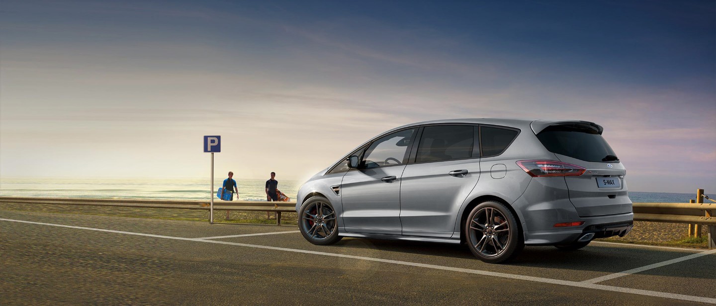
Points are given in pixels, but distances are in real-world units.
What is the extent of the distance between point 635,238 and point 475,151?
41.0ft

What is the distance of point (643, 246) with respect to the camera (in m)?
8.83

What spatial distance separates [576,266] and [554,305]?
229cm

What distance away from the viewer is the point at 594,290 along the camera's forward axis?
5234 millimetres

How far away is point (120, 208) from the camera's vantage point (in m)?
24.9

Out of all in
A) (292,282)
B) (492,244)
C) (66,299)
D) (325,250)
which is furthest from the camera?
(325,250)

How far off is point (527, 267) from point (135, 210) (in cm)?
2093

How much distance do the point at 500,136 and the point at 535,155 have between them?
587mm

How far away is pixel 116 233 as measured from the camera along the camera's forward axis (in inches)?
397

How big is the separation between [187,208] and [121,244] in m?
7.58

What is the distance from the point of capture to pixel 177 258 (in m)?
7.13

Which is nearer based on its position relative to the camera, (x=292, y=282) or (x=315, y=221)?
(x=292, y=282)

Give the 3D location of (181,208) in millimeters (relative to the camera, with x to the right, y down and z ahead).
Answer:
(-5015, 1577, 16203)

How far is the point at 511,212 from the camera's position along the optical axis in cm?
650

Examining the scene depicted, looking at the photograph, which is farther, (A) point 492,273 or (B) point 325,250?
(B) point 325,250

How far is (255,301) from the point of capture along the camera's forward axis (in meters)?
4.71

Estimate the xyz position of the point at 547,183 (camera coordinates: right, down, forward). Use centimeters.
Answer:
(209, 33, 626)

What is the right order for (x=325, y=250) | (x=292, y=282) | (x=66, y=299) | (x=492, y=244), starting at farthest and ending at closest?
(x=325, y=250)
(x=492, y=244)
(x=292, y=282)
(x=66, y=299)

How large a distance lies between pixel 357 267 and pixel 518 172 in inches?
83.4

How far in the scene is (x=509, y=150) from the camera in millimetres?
6680

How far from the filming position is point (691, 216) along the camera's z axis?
8.68 meters

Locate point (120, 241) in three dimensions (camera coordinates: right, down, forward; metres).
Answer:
(-3.67, 1.37, 8.80)

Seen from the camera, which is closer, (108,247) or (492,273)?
(492,273)
